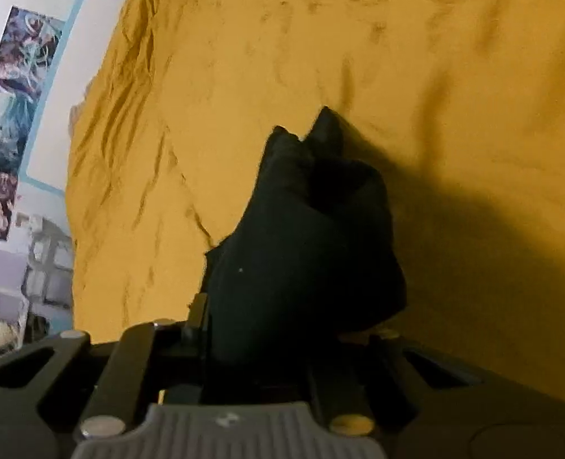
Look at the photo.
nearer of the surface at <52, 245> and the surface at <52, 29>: The surface at <52, 29>
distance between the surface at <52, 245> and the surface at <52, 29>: 1.06 meters
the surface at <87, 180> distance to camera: 1.53 meters
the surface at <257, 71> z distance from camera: 0.57 meters
